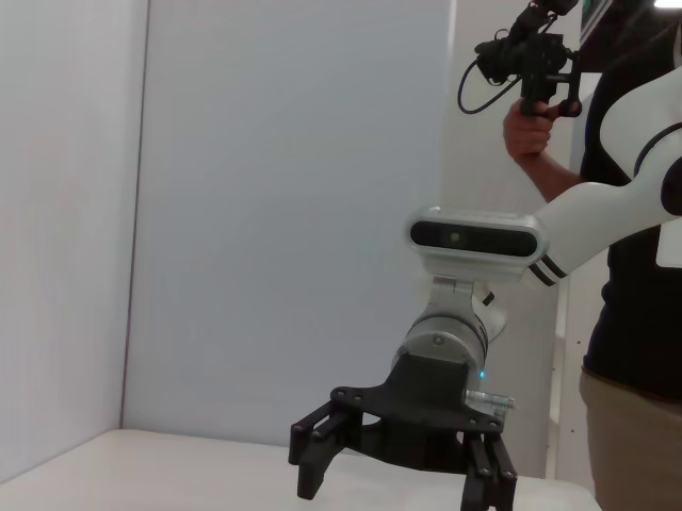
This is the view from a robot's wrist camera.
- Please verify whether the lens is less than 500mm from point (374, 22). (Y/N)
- N.
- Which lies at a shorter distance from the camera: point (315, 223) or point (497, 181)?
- Point (315, 223).
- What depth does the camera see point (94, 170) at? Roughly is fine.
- 798mm.
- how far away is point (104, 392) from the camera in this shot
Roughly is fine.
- 834mm.
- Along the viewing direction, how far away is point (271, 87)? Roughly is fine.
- 879mm.
